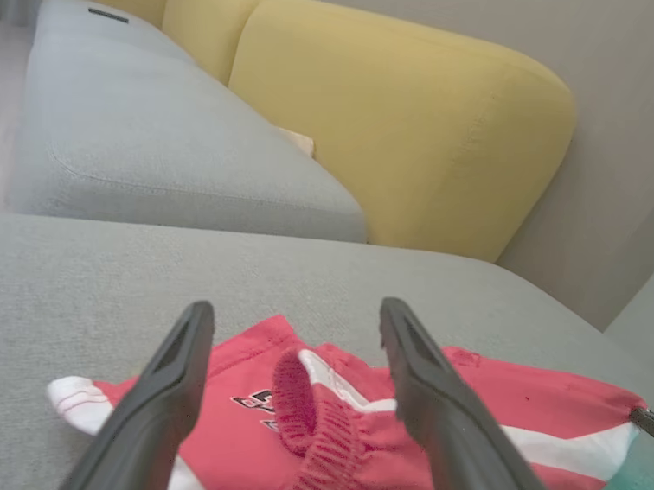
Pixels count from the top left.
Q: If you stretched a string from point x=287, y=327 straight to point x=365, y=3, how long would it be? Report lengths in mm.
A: Roughly 1520 millimeters.
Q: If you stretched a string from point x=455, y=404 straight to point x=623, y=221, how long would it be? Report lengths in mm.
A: Roughly 907 millimeters.
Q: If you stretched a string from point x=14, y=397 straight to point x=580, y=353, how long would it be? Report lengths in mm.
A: Roughly 533 millimeters.
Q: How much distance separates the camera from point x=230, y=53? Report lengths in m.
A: Roughly 1.594 meters.
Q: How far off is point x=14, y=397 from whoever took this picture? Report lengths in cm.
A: Roughly 18.0 centimeters.
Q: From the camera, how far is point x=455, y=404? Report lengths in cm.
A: Roughly 7.4 centimeters.
